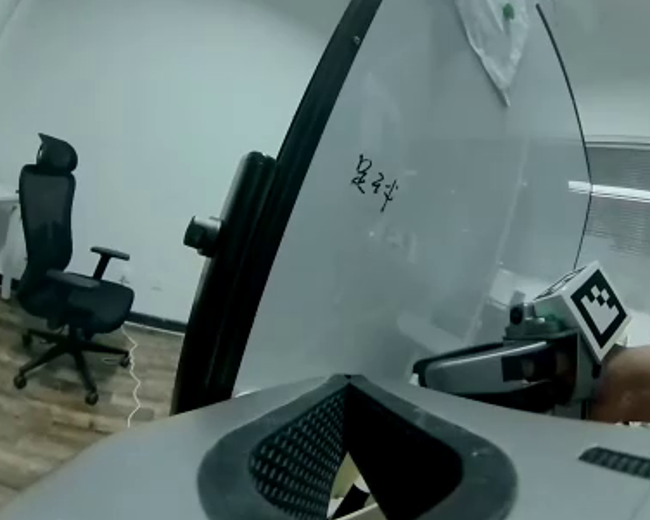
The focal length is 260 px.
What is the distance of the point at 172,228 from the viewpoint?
179.3cm

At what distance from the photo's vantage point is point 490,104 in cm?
25.8

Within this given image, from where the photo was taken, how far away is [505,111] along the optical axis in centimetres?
27.9

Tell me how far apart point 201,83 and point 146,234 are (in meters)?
1.170

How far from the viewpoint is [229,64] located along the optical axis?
1637mm

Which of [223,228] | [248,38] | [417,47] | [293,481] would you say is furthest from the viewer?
[248,38]

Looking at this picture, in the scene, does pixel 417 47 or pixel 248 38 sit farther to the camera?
pixel 248 38

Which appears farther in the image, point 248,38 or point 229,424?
point 248,38

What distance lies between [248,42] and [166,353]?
2442mm

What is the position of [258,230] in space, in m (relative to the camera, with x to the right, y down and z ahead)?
(-0.041, -0.018, 0.159)

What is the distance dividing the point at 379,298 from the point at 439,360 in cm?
7.6

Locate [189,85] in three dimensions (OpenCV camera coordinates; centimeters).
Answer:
(-100.3, -124.8, 156.3)

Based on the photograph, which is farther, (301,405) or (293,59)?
(293,59)

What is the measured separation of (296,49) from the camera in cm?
181.8

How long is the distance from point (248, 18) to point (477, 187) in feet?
7.822

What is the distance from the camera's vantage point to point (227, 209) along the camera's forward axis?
0.485 ft

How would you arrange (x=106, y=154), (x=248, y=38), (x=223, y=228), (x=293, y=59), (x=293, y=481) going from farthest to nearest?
(x=293, y=59)
(x=248, y=38)
(x=106, y=154)
(x=223, y=228)
(x=293, y=481)

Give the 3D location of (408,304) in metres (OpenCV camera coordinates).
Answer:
(0.087, 0.048, 0.262)

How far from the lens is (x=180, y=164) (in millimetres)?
1700

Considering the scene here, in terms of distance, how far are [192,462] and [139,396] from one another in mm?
1750

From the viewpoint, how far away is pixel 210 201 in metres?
1.866

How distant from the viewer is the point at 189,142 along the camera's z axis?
1.684 meters

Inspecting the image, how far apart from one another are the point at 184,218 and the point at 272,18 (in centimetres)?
178.9
